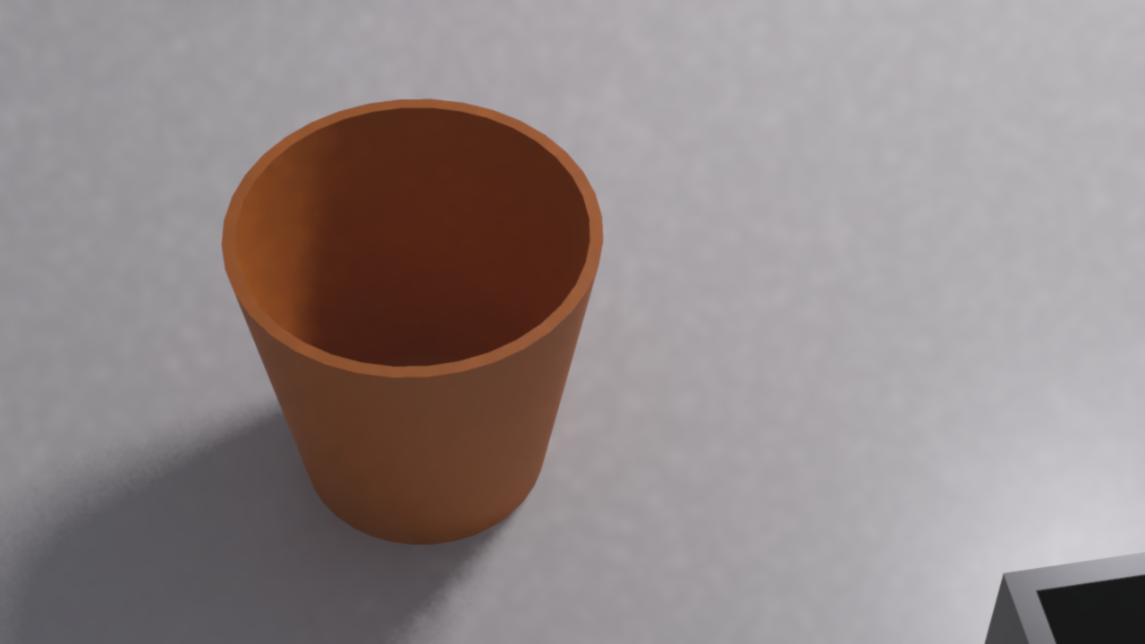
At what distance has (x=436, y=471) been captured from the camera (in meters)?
0.536

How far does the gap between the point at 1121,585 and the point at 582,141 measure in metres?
0.239

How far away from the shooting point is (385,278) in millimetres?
584

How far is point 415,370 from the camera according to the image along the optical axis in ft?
1.639

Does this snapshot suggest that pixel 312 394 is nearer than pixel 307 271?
Yes

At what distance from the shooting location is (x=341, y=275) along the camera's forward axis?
1.890ft

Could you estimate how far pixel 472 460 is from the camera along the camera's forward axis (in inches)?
21.10

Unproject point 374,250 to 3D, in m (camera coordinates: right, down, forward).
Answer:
(-0.049, -0.018, 0.577)

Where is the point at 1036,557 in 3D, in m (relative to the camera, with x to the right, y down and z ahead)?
(0.113, 0.058, 0.567)

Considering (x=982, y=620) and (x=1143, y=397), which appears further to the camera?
(x=1143, y=397)

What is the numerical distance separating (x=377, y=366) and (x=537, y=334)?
0.035 metres

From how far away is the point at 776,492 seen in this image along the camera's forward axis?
0.579 meters

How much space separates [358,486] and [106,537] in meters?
0.068

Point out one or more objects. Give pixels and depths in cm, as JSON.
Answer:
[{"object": "cup", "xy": [416, 285], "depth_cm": 58.7}]

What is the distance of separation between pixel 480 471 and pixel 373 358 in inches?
2.67

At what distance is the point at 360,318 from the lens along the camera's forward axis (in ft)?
1.928

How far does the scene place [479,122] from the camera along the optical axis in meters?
0.553

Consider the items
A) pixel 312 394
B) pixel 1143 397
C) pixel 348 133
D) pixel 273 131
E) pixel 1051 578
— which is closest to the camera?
pixel 1051 578
